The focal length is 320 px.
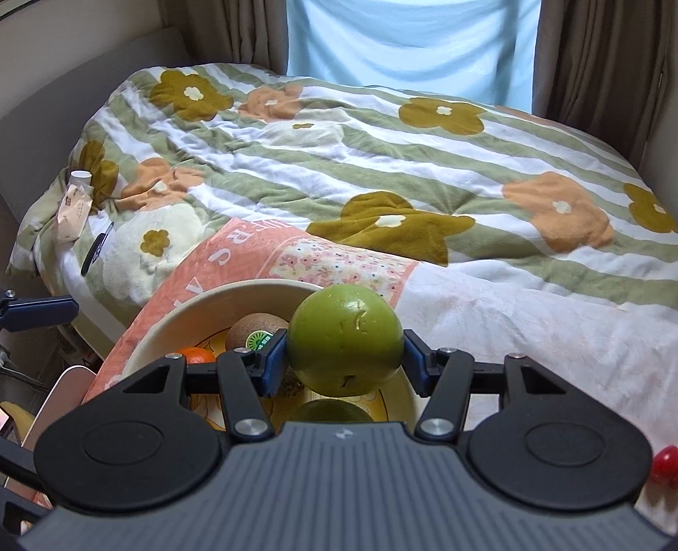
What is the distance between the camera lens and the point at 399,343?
0.390ft

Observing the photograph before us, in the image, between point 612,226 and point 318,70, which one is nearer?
point 612,226

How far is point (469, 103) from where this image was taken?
34.80 inches

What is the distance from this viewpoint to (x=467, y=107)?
855 mm

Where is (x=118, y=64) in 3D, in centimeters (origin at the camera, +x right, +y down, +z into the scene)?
(-89.0, -78.4, 82.4)

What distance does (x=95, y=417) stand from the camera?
0.157 feet

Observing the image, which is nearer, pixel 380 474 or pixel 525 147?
pixel 380 474

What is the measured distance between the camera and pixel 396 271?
0.854ft

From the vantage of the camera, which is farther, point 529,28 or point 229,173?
point 529,28

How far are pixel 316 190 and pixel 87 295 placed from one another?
56.8 centimetres

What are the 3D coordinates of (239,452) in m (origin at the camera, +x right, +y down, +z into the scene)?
(-0.019, 0.036, 0.049)

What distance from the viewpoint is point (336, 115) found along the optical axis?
0.847 meters

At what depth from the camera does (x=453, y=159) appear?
2.287ft

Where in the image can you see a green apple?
(345,339)

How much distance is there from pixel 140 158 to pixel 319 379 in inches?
35.78

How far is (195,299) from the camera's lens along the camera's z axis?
208 millimetres

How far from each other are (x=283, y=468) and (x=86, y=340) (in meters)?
0.791

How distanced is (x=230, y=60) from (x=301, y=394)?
1498 millimetres
